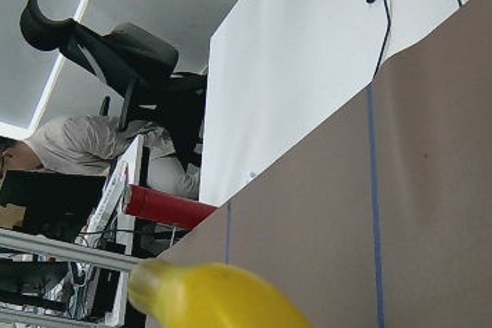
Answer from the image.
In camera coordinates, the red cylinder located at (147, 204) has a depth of 132.0 cm.
